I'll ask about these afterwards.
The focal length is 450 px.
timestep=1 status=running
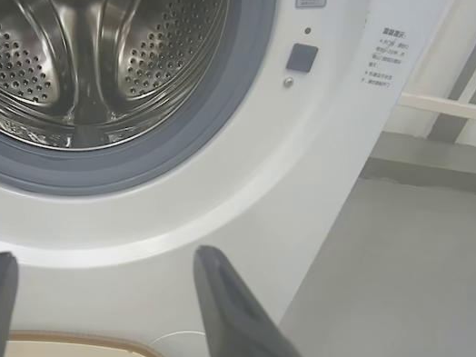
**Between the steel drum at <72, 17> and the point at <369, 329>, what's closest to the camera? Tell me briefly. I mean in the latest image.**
The steel drum at <72, 17> is the nearer one.

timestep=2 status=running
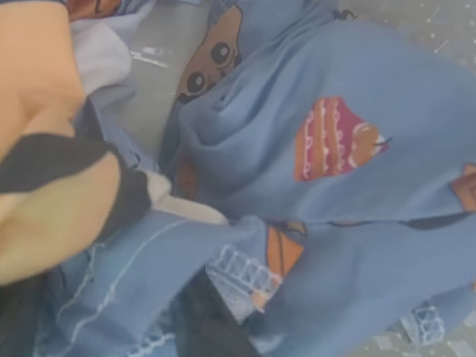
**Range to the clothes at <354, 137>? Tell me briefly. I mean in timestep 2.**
It's about 4.4 inches away.

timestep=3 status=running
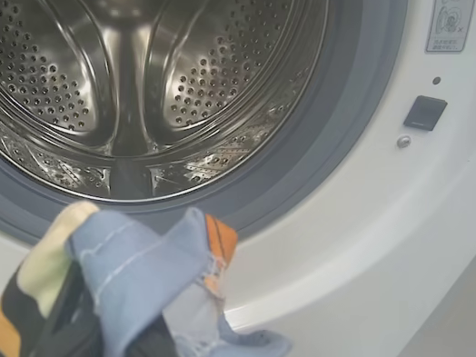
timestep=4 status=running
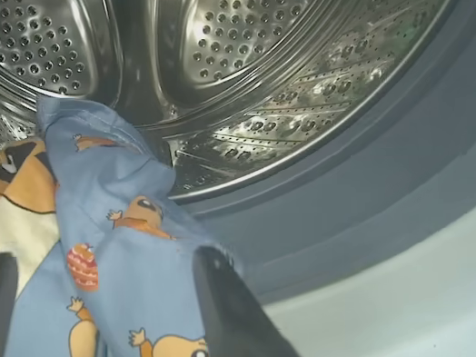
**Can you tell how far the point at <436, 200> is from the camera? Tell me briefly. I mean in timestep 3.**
Estimated at 13.0 inches.

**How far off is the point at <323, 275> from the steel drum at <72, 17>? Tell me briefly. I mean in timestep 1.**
About 24.2 inches.

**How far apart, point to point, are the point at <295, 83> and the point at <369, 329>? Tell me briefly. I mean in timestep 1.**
roughly 21.1 inches

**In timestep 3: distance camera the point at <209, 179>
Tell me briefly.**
The point at <209, 179> sits about 13.7 inches away.

